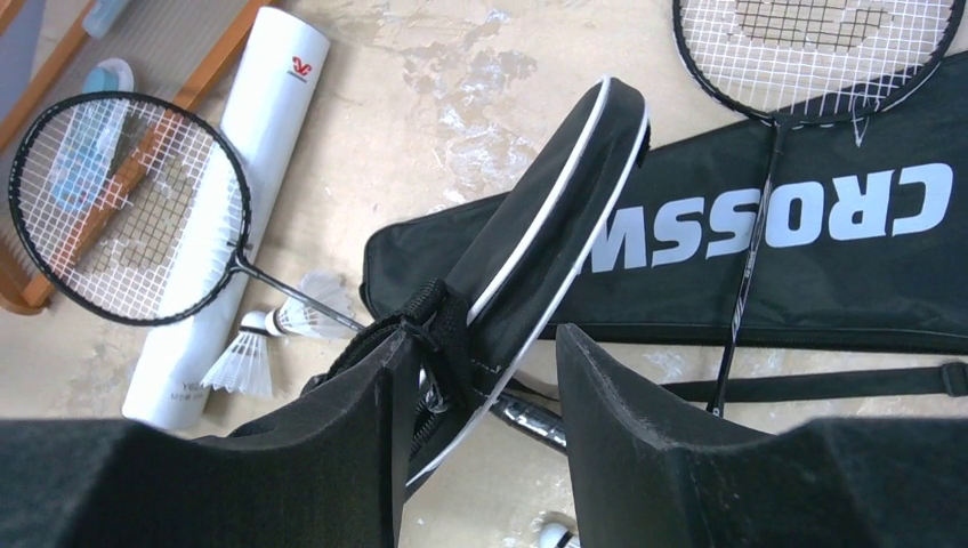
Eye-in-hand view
would 20 cm of forward travel leave the gripper short of the strap at pixel 942,379
Answer yes or no. no
is the white tube at pixel 287,48 more right than the gripper fingers
Answer yes or no. no
The shuttlecock at pixel 240,373 right of the gripper? Answer yes or no. no
